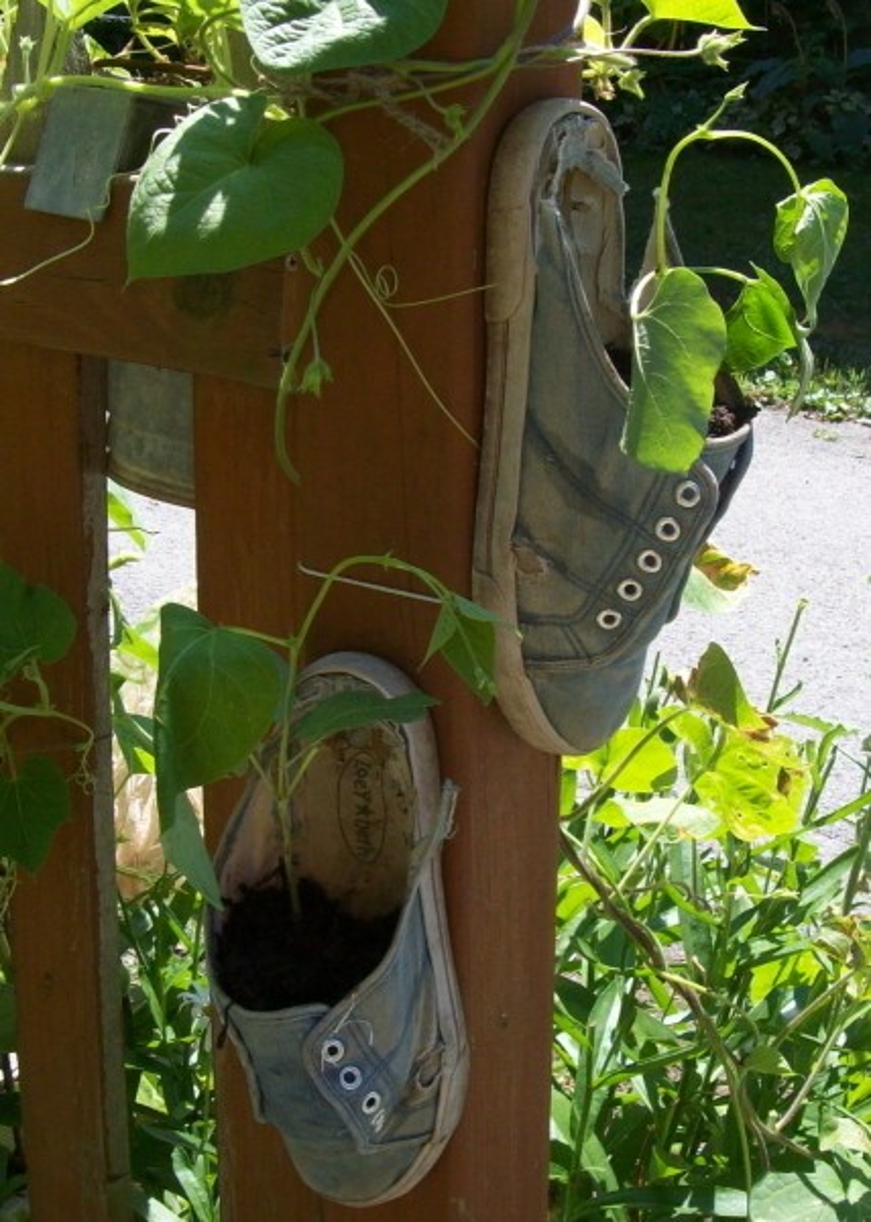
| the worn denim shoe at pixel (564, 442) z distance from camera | 1162 mm |
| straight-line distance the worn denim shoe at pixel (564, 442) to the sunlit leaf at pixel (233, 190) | 182 mm |
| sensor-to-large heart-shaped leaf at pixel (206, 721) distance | 1109 mm |
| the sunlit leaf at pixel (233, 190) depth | 1072 mm |
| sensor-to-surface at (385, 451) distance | 1191 mm |
